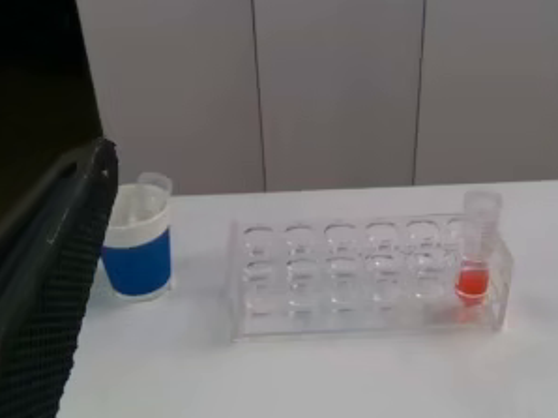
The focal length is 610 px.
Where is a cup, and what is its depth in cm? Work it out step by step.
Location: (137, 250)
Endpoints: (136, 179), (136, 298)
Size in pixels = 298 − 179 = 119 px
Actual size ≈ 11.4 cm
Distance from the camera = focal length × actual size / size in pixels = 610 × 11.4 / 119 = 58.4 cm
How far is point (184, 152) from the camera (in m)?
1.452
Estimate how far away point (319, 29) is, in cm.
141.9
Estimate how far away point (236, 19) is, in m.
1.389
